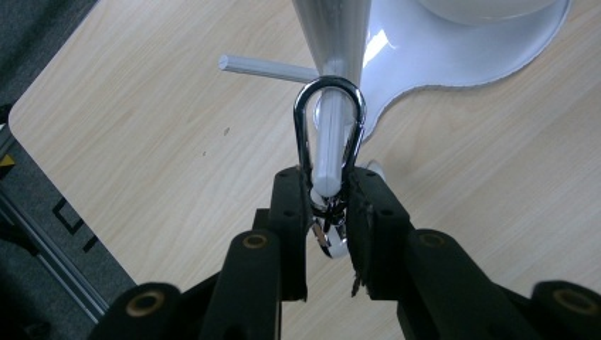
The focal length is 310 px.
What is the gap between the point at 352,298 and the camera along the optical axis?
0.970ft

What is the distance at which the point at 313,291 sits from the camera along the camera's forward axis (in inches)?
11.87

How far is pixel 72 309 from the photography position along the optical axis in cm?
105.5

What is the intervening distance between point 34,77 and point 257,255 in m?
1.409

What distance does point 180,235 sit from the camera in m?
0.322

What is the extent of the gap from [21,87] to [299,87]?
4.214 ft

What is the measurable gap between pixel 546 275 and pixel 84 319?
4.290 ft

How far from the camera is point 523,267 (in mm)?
272

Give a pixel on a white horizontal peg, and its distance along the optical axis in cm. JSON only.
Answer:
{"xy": [326, 152], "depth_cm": 9.1}

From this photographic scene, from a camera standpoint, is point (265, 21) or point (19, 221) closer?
point (265, 21)

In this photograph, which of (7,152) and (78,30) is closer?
(78,30)

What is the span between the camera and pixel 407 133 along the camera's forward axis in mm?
285

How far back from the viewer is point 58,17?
41.67 inches

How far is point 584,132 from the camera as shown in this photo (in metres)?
0.263

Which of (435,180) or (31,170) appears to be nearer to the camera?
(435,180)

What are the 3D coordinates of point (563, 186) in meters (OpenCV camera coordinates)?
(0.229, 0.014, 0.266)

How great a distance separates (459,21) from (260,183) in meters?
0.221

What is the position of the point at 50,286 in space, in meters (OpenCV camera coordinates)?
(-0.873, 0.407, 1.064)

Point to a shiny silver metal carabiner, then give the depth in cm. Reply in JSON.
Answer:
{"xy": [329, 123], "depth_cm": 9.2}
